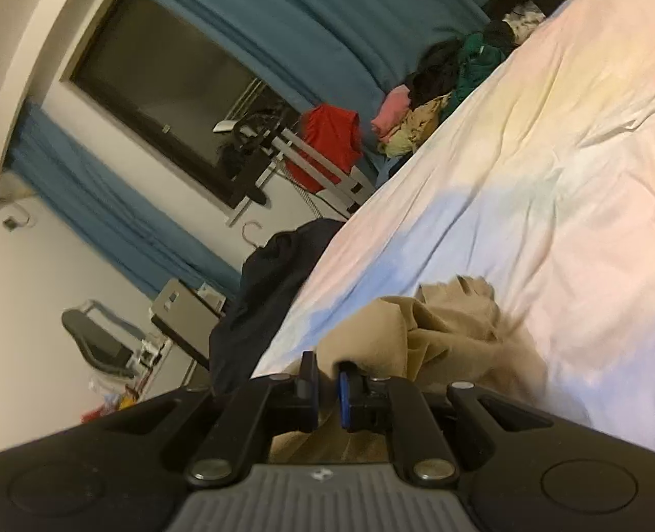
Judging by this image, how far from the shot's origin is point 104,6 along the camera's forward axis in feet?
4.806

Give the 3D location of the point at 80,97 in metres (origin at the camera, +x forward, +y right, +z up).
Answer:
(1.700, -1.424, 0.981)

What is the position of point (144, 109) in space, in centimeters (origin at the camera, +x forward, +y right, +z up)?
(188.4, -105.4, 90.9)

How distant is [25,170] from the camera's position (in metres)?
1.774

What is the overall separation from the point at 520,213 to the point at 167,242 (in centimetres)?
198.3

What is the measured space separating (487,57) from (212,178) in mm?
1559

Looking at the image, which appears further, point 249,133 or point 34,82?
point 34,82

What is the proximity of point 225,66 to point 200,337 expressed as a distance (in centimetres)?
139.1

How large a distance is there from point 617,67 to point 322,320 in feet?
2.155

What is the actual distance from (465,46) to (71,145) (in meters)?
2.093

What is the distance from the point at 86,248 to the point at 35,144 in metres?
0.755

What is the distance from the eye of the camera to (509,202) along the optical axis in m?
0.450

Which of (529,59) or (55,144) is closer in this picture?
(529,59)

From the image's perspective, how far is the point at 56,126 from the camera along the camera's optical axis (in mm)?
1715

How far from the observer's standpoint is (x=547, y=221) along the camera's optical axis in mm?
366

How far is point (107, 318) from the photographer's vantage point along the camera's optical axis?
1.804 meters

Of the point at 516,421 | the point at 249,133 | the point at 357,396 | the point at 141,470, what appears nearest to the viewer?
the point at 141,470

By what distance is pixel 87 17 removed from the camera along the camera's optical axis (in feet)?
4.764

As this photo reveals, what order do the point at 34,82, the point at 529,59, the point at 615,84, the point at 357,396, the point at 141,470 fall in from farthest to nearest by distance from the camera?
the point at 34,82, the point at 529,59, the point at 615,84, the point at 357,396, the point at 141,470

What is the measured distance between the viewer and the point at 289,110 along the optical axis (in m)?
1.687

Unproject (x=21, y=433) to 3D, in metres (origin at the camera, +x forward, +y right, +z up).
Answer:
(1.027, -1.212, -0.661)

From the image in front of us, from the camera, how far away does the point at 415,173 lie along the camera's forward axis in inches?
29.19
